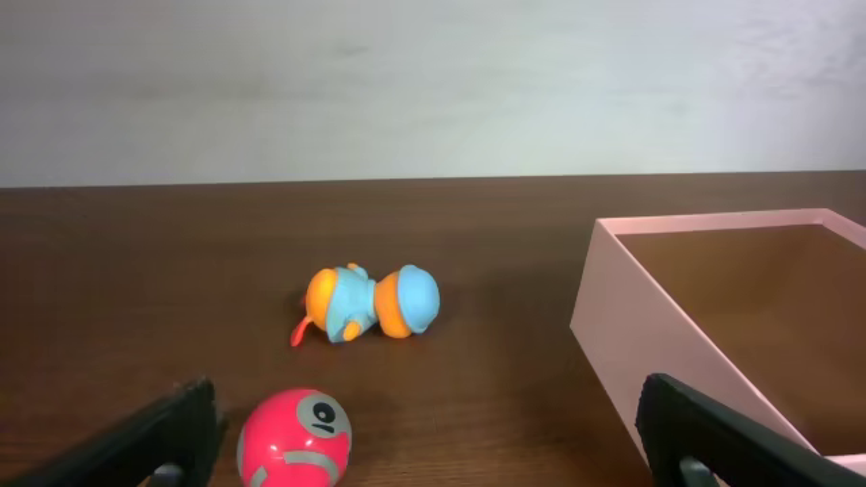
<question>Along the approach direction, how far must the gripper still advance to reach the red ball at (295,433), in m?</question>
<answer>0.080 m</answer>
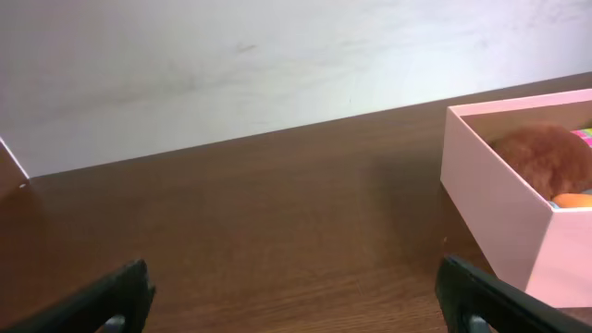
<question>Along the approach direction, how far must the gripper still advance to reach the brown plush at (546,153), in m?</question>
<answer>0.197 m</answer>
